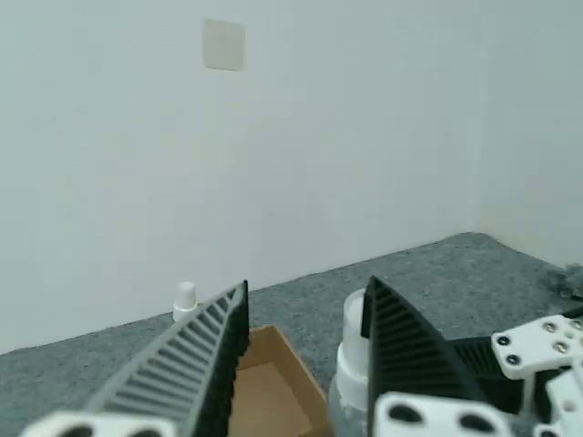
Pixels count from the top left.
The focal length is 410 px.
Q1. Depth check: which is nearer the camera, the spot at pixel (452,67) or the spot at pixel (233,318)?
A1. the spot at pixel (233,318)

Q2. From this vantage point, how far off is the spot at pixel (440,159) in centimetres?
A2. approximately 75.5 centimeters

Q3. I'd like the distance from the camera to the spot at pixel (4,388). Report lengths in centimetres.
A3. approximately 42.1 centimeters

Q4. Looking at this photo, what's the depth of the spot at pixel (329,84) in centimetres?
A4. approximately 61.4 centimeters

